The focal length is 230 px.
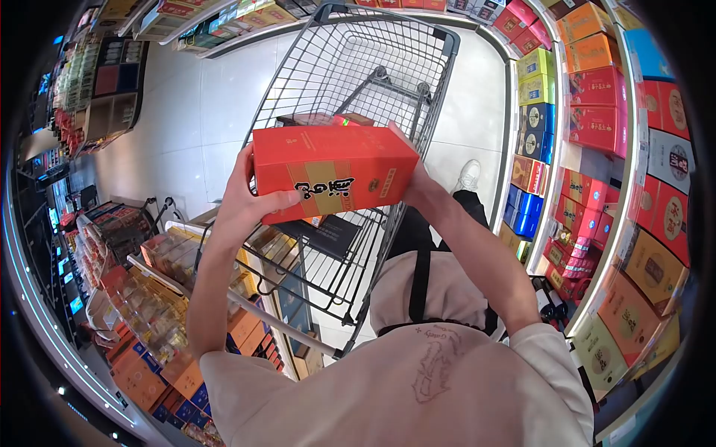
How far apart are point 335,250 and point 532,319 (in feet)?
1.771

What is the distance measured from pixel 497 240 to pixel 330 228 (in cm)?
51.3

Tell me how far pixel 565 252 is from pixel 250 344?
1545 millimetres

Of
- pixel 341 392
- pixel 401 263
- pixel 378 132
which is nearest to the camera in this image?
pixel 341 392

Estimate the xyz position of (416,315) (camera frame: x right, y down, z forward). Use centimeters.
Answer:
(11.8, 17.5, 40.3)

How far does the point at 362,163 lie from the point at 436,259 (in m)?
0.329

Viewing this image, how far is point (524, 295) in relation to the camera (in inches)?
10.00

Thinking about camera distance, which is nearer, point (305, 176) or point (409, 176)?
point (305, 176)

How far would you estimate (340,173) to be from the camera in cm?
28.2

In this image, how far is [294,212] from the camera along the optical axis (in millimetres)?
295

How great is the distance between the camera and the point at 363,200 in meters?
0.338

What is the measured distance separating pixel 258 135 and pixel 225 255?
165 mm

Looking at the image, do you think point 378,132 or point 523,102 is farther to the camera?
point 523,102

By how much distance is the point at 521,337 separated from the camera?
0.218 metres

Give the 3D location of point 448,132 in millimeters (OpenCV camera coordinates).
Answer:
(563, -552, 1229)

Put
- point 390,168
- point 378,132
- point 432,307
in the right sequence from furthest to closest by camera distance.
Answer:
point 432,307 > point 378,132 > point 390,168

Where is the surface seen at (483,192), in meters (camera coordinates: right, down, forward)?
(0.771, -0.188, 1.219)

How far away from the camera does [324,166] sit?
0.262 m

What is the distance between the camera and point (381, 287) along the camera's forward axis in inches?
19.66

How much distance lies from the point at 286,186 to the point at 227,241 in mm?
104

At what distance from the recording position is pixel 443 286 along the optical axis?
414 millimetres

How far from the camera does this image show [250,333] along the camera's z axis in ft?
3.469

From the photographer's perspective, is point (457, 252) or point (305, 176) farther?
point (457, 252)
